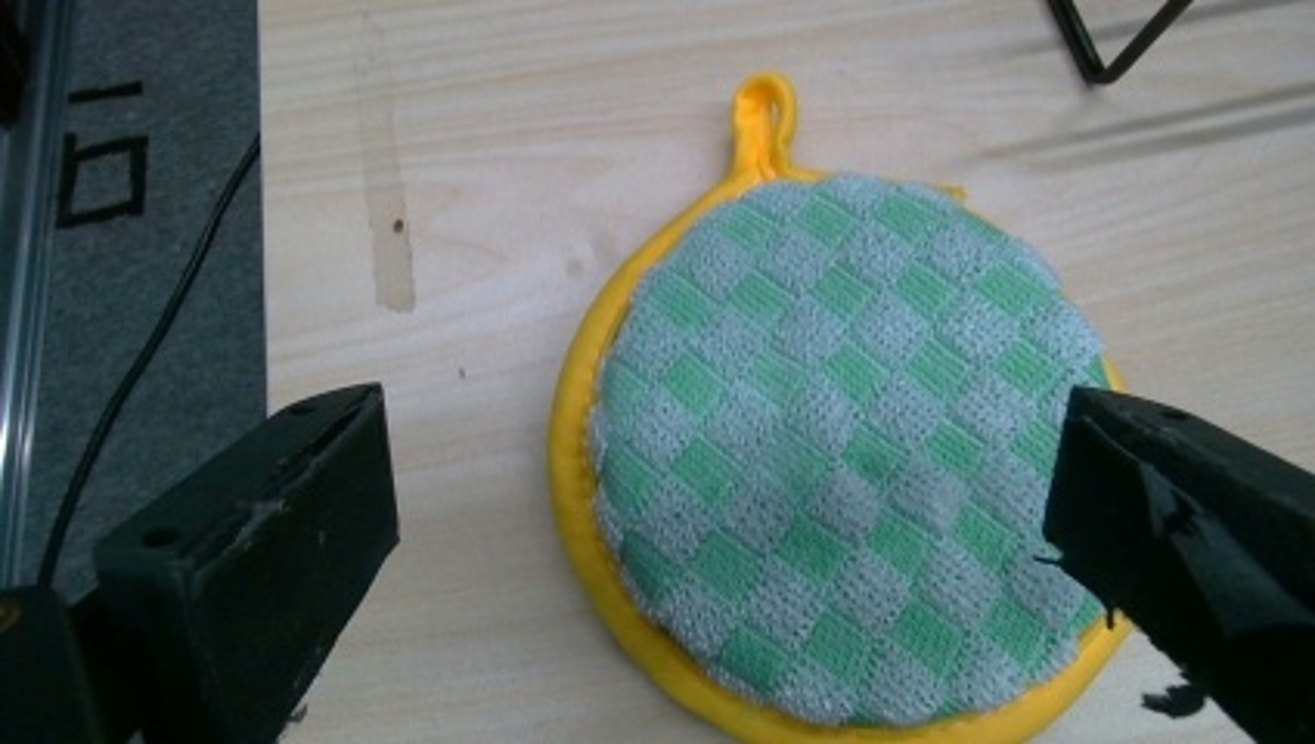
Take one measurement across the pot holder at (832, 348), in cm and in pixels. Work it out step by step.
Actual span ~ 12.1 cm
Edges: (599, 299), (1112, 653)
Apparent span = sqrt((1112 - 599)**2 + (653 - 299)**2) = 623 px
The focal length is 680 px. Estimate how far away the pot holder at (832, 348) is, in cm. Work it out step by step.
Distance = focal length * actual span / apparent span = 680 * 12.1 / 623 = 13.2 cm
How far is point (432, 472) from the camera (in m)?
0.152
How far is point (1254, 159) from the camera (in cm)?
17.3
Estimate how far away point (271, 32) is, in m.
0.185
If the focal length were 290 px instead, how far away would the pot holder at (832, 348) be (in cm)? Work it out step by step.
Distance = focal length * actual span / apparent span = 290 * 12.1 / 623 = 5.6 cm
